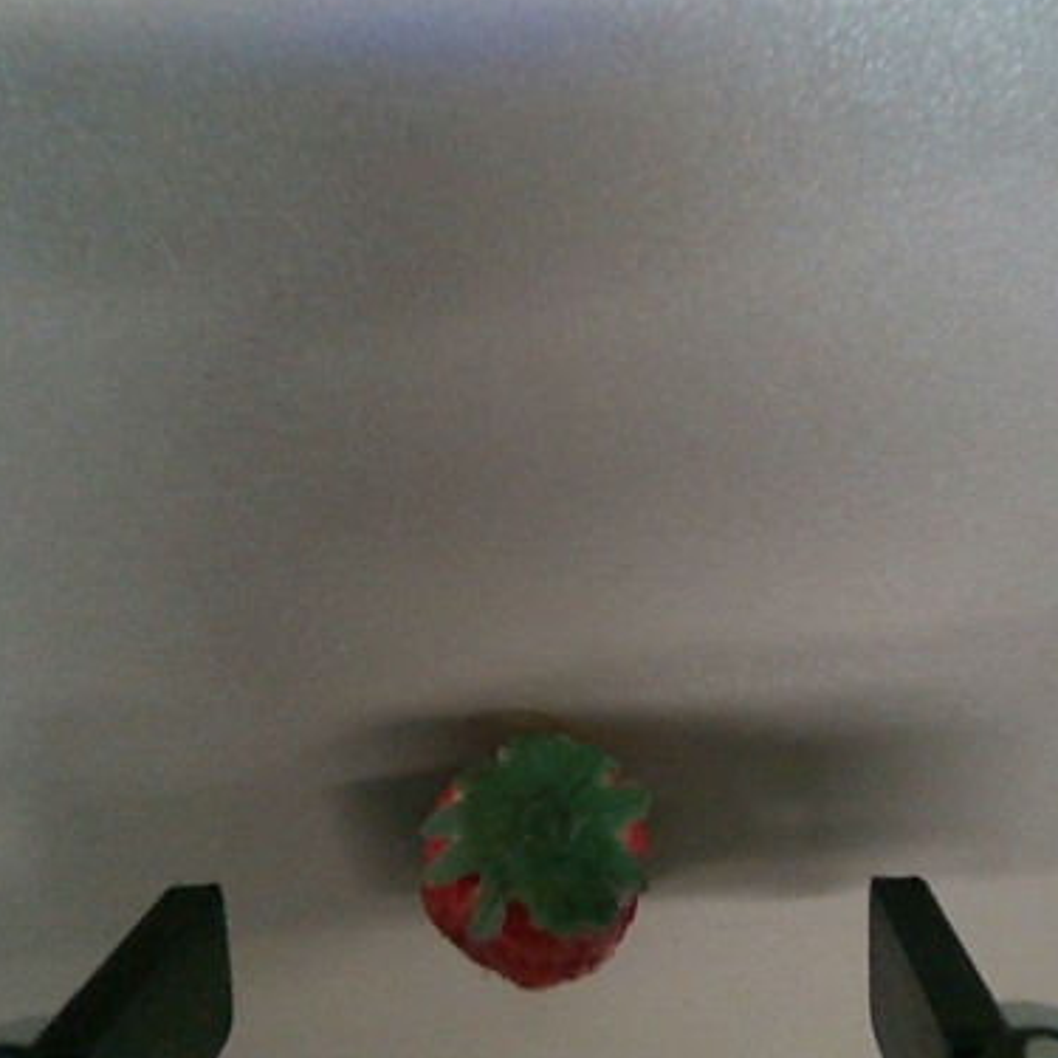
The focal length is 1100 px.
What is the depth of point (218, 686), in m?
0.153
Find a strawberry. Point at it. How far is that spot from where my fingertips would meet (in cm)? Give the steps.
Where the fingertips would meet: at (550, 898), depth ≈ 16.4 cm
Strawberry: at (537, 836), depth ≈ 14.2 cm
Ahead = object depth - fingertip depth = 14.2 - 16.4 = -2.2 cm
Right of the fingertips ≈ 0.0 cm
Down from the fingertips ≈ -1.6 cm
Straight-line distance = √(ahead² + right² + down²) = √((-2.2)² + 0.0² + (-1.6)²) = 2.7 cm
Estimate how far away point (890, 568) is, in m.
0.147
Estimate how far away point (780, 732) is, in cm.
15.7
